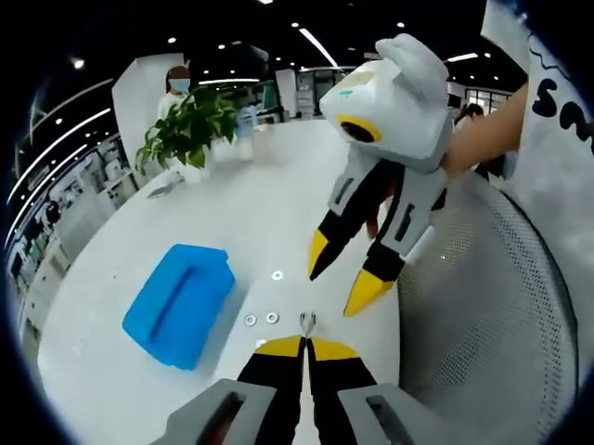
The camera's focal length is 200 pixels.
Depth check: which is nearer the camera, the point at (190, 261) or the point at (221, 115)?
That's the point at (190, 261).
Please estimate how far the point at (221, 115) lies from the point at (187, 223).
Around 0.367 metres, point to point.
From where this photo was taken, how far away is the point at (392, 245)?
0.126 metres from the camera.
Give me the depth of the point at (206, 169).
That's 0.599 metres.
Next, the distance between the point at (206, 169) and the point at (169, 331).
Just about 0.570 metres.
Report the depth value at the point at (187, 223).
That's 0.414 metres.
distance from camera to the point at (362, 327)?
0.209 metres from the camera.
Find the depth of the point at (169, 331).
Estimated at 0.210 metres.
